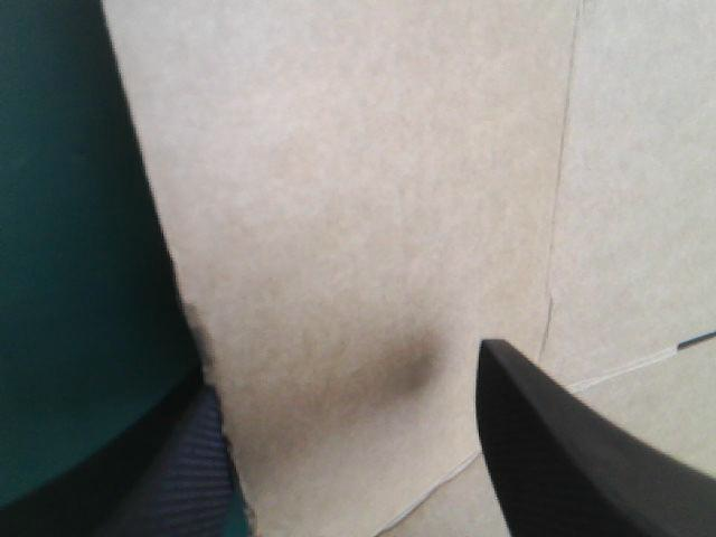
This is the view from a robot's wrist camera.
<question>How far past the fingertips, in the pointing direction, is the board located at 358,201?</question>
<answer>0.2 inches</answer>
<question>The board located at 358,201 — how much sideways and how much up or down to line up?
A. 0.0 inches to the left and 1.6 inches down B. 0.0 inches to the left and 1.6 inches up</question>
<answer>B. 0.0 inches to the left and 1.6 inches up</answer>
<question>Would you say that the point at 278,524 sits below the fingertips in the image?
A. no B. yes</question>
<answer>B. yes</answer>
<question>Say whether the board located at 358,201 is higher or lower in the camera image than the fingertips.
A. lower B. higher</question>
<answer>B. higher</answer>
